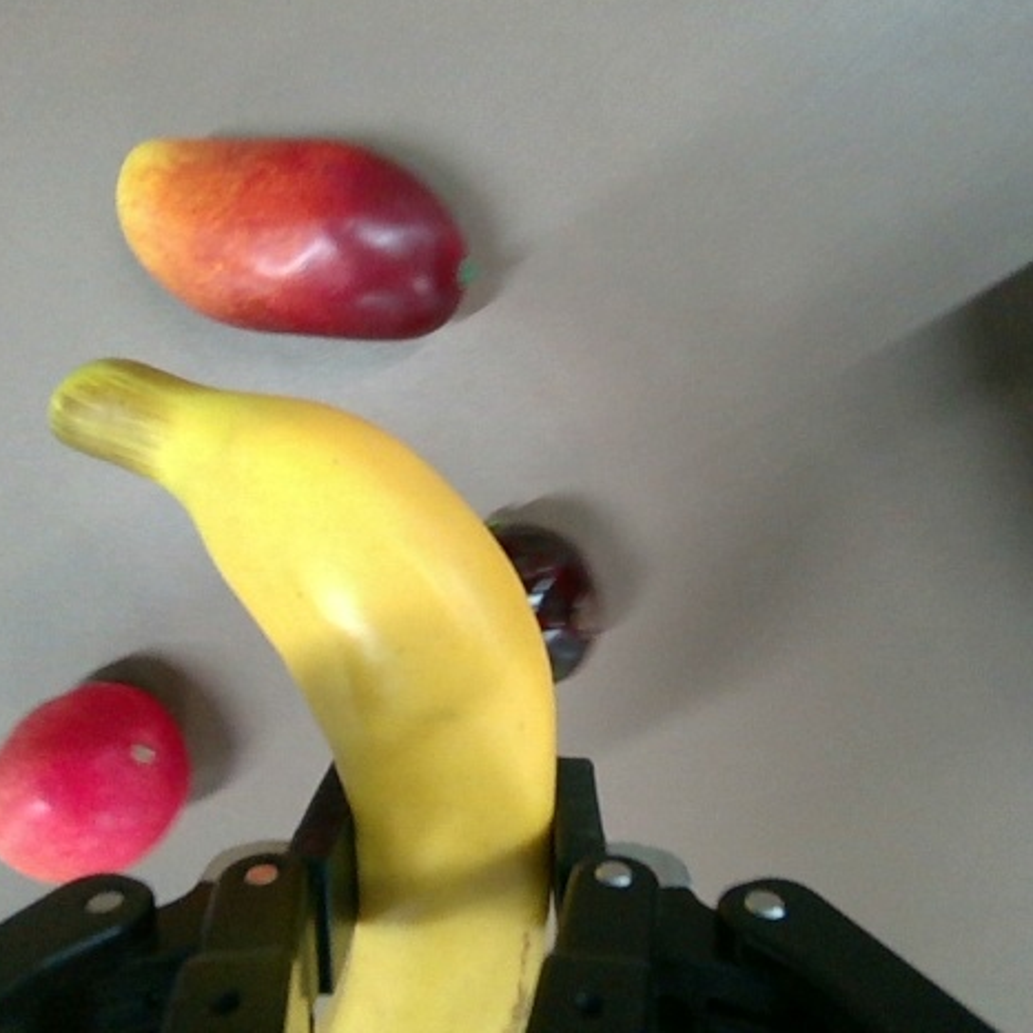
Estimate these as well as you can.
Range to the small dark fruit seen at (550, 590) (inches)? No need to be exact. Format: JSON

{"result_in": 12}

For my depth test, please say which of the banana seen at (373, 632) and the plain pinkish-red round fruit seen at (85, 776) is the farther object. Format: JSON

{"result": "plain pinkish-red round fruit"}

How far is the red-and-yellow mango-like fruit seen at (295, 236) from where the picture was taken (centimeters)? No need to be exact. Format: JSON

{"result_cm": 27}

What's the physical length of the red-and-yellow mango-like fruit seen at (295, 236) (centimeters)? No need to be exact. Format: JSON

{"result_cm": 12}

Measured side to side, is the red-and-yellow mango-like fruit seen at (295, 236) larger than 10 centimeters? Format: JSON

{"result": false}

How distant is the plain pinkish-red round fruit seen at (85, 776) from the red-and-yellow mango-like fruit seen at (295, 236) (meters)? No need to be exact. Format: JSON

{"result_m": 0.22}

